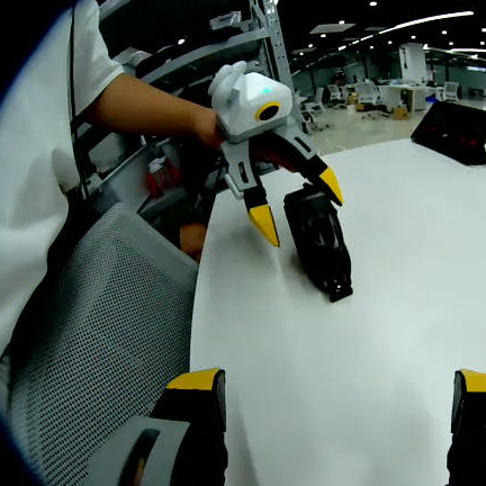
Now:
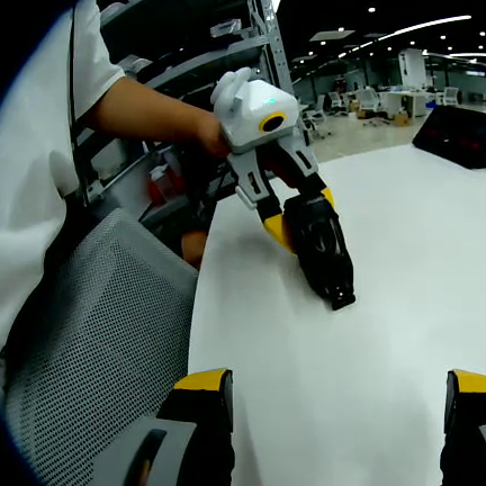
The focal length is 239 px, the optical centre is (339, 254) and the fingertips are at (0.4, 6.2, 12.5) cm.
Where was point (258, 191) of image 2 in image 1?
[246, 181]
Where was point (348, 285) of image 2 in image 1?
[346, 278]
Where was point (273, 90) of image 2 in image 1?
[270, 82]
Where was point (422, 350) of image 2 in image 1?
[420, 347]
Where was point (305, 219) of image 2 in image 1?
[304, 215]
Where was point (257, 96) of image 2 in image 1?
[253, 87]
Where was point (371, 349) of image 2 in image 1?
[368, 343]
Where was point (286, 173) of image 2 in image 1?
[286, 161]
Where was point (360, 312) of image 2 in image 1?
[358, 307]
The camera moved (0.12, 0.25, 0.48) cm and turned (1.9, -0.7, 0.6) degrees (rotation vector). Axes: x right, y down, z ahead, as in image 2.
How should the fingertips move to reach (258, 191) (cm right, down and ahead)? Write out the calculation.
Match in image 1: (246, 181)
Lens distortion: too large to triangulate
Depth: about 23.9 cm
Right of the camera: about -8.7 cm
Down from the camera: about -6.7 cm
From the fingertips = (right, down, depth) - fingertips = (-8.7, -6.7, 23.9) - (0.4, 6.2, 12.5) = (-9.1, -12.9, 11.4) cm
Between the fingers? no
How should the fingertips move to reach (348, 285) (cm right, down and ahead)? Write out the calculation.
Match in image 1: (346, 278)
Lens distortion: small
With the camera's turn undone = (346, 278) rotated by (-1.9, 0.7, -0.6) degrees = (349, 286)
Parallax in x = 349 - 348 = 1 px, too small to triangulate
Depth: about 21.8 cm
Right of the camera = (x - centre x) * depth / focal length = (348 - 339) * 21.8 / 239 = 0.8 cm
Down from the camera = (y - centre y) * depth / focal length = (285 - 254) * 21.8 / 239 = 2.8 cm
From the fingertips = (right, down, depth) - fingertips = (0.8, 2.8, 21.8) - (0.4, 6.2, 12.5) = (0.4, -3.4, 9.3) cm
Between the fingers? no
